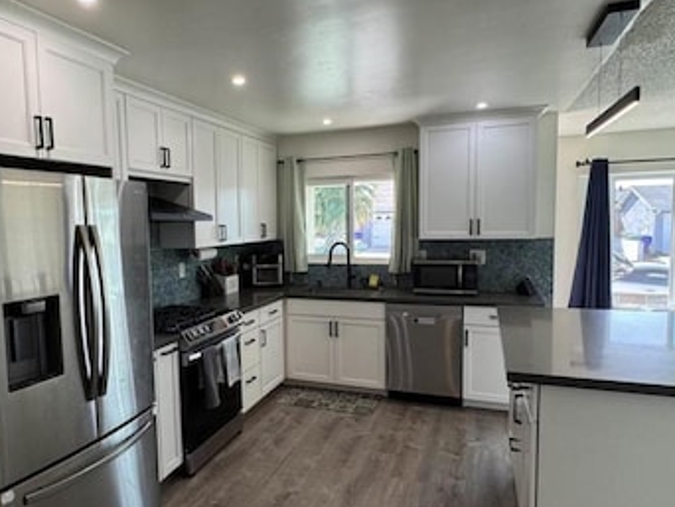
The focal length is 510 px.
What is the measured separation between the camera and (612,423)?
208 cm

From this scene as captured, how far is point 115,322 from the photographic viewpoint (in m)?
2.10

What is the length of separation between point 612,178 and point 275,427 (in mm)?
4647

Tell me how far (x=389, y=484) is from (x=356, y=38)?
251 cm

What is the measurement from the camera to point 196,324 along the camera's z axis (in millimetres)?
3170

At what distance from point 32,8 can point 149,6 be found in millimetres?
464

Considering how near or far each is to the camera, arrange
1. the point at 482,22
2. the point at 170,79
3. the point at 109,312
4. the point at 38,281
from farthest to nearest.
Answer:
the point at 170,79 > the point at 482,22 > the point at 109,312 > the point at 38,281

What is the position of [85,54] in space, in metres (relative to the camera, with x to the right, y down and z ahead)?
(-1.18, -0.93, 2.26)

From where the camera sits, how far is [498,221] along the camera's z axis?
4647 millimetres

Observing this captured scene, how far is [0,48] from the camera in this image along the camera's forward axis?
71.3 inches

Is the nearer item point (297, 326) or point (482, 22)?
point (482, 22)

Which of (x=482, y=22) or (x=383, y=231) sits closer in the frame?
(x=482, y=22)

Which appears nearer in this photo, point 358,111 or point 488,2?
point 488,2

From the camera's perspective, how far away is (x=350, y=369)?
183 inches

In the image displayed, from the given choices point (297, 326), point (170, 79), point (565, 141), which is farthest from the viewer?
point (565, 141)

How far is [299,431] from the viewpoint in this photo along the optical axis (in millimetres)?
3846

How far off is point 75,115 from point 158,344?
4.30 ft

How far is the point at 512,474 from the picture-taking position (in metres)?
3.28

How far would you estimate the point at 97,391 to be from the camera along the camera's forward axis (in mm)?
1978

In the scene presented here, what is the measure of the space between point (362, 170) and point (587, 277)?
2.90m

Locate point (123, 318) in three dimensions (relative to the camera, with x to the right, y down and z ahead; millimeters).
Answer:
(-968, 292, 2166)

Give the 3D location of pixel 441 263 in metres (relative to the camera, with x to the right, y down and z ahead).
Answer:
(0.85, 0.09, 4.66)

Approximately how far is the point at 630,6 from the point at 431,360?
286 centimetres
